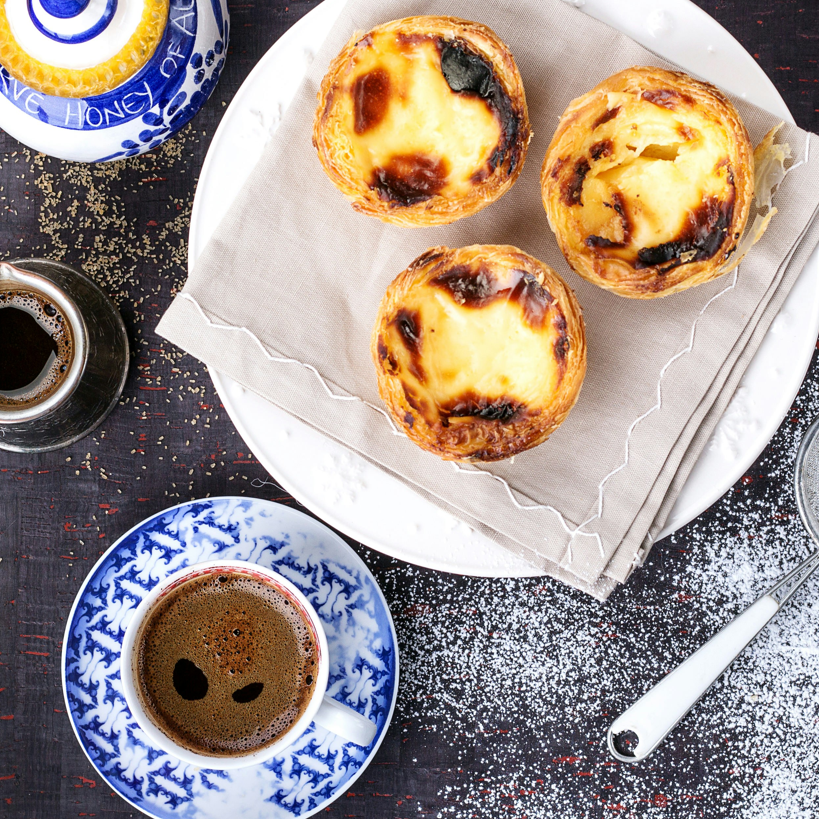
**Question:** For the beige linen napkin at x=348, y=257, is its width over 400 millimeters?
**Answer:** no

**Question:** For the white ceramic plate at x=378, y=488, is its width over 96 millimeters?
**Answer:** yes

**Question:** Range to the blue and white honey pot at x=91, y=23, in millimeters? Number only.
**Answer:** 383

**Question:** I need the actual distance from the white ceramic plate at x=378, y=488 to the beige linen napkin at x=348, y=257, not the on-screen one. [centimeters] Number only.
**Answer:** 7.9

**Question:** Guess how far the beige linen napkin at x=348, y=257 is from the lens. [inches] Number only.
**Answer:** 15.7

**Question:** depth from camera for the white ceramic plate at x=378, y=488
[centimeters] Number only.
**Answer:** 40.9

